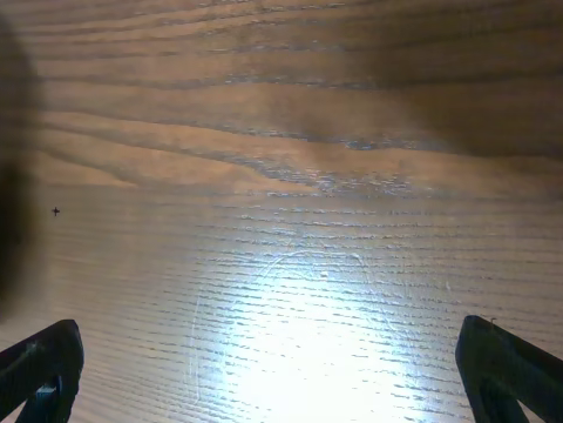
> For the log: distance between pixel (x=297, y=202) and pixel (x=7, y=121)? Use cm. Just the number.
19.3
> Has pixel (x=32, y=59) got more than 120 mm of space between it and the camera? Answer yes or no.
yes
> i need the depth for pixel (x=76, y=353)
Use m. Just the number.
0.093
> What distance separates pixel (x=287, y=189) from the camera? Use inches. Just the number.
7.2
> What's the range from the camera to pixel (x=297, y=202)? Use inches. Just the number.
7.1
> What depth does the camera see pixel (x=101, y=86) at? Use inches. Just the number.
8.1
